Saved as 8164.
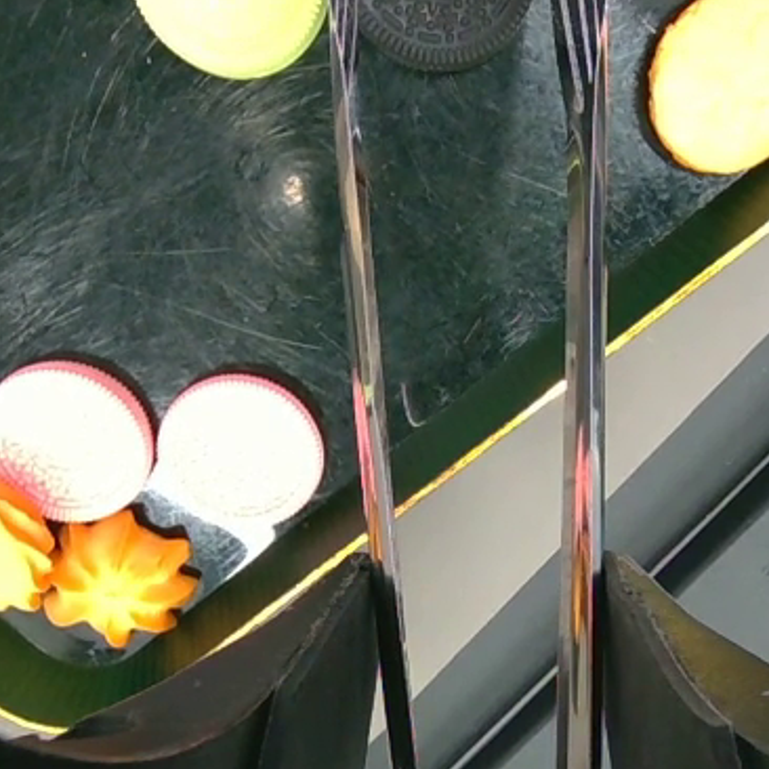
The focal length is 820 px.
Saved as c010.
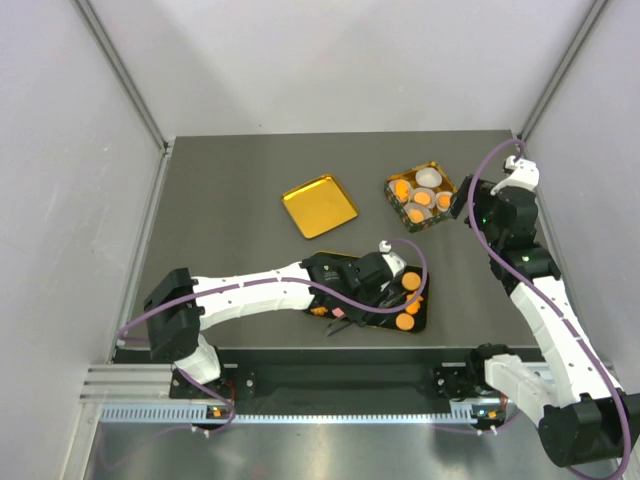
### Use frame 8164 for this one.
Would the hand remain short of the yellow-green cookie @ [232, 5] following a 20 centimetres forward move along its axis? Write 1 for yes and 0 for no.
0

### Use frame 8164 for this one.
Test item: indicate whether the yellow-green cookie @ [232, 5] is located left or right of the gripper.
left

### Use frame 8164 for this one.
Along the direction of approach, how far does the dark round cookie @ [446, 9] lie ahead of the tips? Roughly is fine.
roughly 12 centimetres

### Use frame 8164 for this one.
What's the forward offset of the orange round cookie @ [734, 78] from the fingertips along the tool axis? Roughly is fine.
roughly 12 centimetres

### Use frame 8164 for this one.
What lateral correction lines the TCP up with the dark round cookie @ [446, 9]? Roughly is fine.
1 centimetre left

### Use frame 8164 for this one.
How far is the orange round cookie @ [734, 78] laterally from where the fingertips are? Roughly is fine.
6 centimetres right

